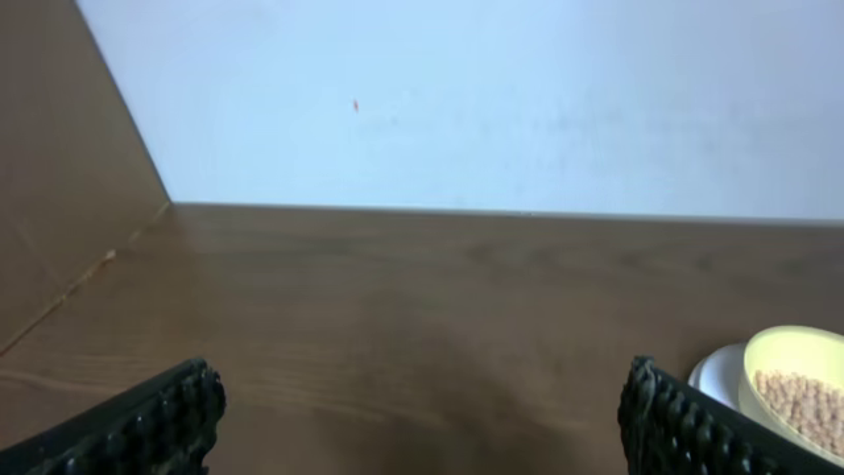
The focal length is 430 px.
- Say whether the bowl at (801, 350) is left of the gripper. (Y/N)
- N
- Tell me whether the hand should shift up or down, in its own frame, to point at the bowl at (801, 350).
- down
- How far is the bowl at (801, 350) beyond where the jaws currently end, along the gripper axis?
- 8.0 in
